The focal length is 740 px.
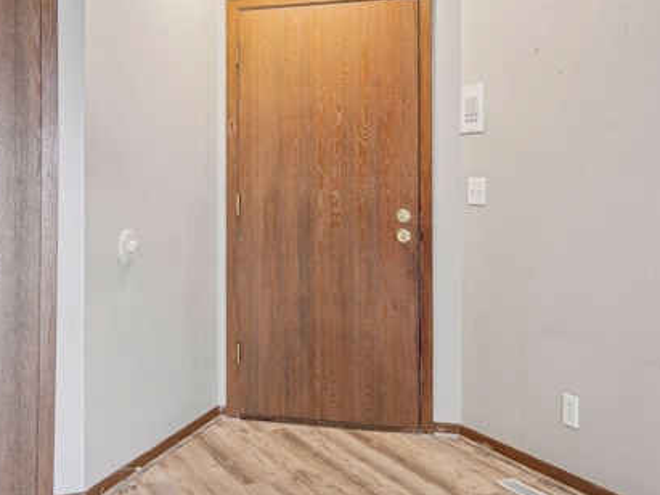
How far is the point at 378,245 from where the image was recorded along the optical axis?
3322mm

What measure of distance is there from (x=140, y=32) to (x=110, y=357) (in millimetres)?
1233

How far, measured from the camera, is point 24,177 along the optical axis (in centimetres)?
238

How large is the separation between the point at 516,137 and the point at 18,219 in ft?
6.13

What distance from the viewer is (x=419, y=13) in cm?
322

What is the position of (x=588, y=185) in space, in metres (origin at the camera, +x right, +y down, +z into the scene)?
(0.91, -0.22, 2.61)

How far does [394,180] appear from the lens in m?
3.28

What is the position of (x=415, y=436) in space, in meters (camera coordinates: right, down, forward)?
(0.38, 0.83, 3.32)

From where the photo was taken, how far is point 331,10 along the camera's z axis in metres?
3.30

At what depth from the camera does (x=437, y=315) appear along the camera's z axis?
3.30 metres

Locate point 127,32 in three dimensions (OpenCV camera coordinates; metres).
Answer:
(-0.76, -0.80, 2.72)

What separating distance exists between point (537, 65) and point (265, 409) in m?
1.95

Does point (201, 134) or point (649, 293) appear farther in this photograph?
point (201, 134)

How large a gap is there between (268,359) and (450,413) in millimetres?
863

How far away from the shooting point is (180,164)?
3.17 m

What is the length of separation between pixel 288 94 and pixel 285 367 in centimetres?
126

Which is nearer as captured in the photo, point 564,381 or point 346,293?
point 564,381

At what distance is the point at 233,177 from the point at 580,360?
1.74m

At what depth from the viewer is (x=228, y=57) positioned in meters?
3.45

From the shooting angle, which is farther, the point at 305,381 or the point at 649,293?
the point at 305,381

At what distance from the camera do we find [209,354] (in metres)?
3.49
